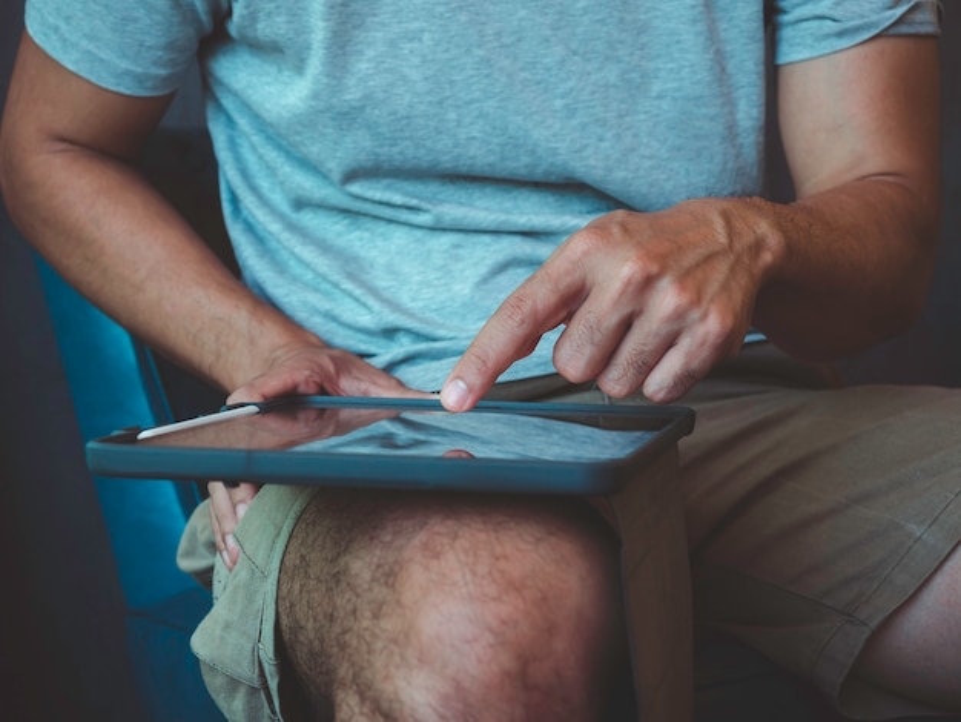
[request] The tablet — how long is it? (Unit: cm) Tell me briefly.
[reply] Maybe 25.0 cm.
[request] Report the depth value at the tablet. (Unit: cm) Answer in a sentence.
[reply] I'd estimate 71.7 cm.
